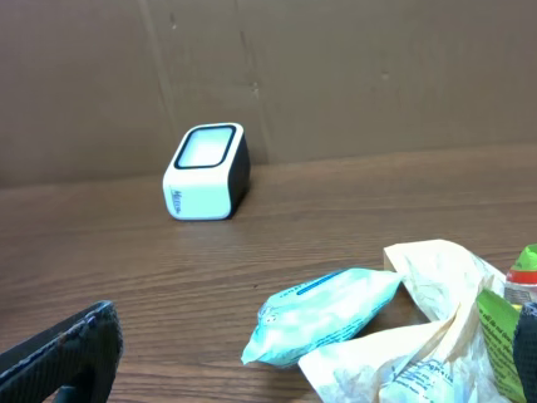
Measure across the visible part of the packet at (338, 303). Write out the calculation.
True span ≈ 11.9 cm
Edges: (246, 346), (398, 276)
Span in the image = √((398 - 246)² + (346 - 276)²) = 167 px
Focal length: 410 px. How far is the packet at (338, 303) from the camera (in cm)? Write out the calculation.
Distance = focal length × true span / span in the image = 410 × 11.9 / 167 = 29.2 cm
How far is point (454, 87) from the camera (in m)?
0.578
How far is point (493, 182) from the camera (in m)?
0.503
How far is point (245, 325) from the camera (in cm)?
34.9
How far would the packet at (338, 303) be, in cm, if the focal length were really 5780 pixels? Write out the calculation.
Distance = focal length × true span / span in the image = 5780 × 11.9 / 167 = 411.9 cm
